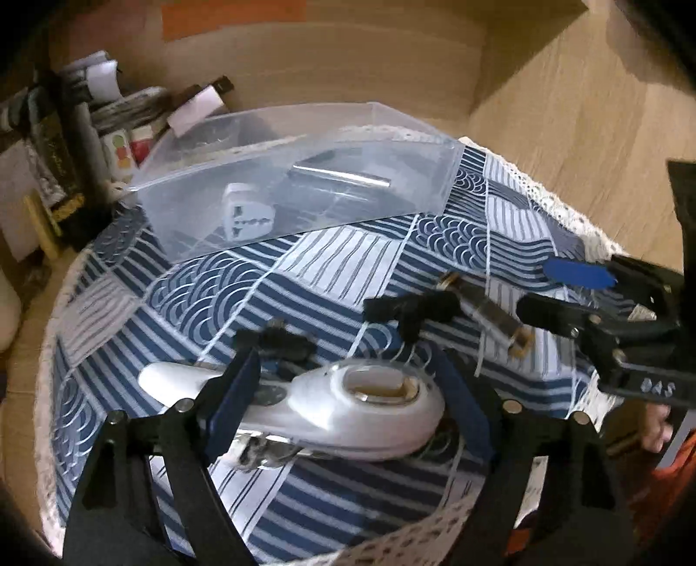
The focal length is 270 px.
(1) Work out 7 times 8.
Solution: 56
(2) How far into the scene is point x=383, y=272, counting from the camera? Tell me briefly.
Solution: Close to 7.3 inches.
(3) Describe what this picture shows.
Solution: Black gripper jaws are in front of a glossy white handheld device on a covered table, with small dark items, a clear container and assorted clutter behind it.
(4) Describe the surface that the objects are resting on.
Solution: A patterned blue-and-white cloth with lacy edging
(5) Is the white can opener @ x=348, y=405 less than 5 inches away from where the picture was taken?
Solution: yes
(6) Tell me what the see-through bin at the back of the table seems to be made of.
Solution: It seems to be made of clear plastic.
